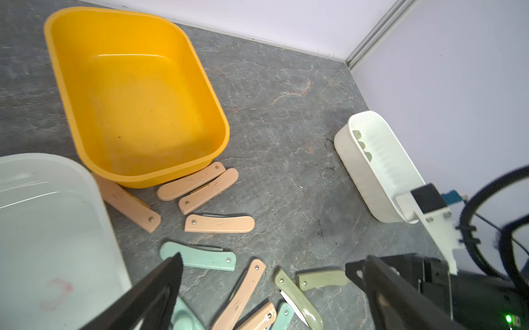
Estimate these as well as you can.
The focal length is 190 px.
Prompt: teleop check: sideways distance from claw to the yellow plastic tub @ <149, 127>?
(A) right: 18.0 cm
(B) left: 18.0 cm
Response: (B) left: 18.0 cm

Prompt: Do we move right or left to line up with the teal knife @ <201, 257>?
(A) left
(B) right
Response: (A) left

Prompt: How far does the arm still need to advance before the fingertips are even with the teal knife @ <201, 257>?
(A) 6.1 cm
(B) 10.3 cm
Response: (B) 10.3 cm

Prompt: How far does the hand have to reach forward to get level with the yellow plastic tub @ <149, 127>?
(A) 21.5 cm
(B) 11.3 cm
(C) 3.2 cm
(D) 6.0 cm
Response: (A) 21.5 cm

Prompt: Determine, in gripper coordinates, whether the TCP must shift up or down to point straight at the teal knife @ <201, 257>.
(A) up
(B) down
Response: (B) down

